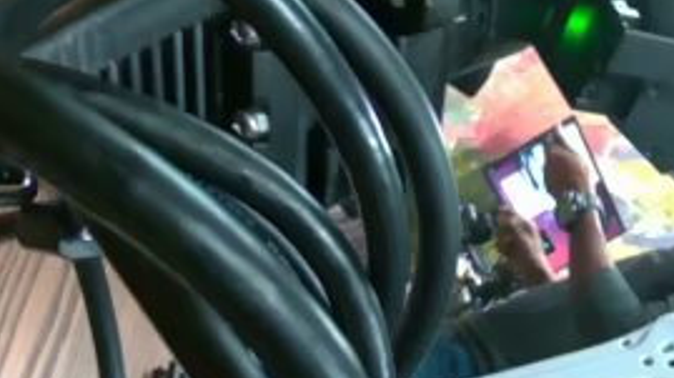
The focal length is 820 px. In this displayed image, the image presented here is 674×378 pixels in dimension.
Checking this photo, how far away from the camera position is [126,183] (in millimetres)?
60

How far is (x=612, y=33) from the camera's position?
0.810 ft

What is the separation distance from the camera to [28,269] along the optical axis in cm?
52.7

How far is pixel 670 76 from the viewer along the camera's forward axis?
25.1 centimetres

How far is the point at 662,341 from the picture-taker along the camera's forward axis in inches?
16.73

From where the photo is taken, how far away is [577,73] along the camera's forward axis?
26.0cm

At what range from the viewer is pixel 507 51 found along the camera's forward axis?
260mm

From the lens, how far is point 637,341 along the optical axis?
0.43m

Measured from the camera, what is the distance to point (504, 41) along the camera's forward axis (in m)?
0.25
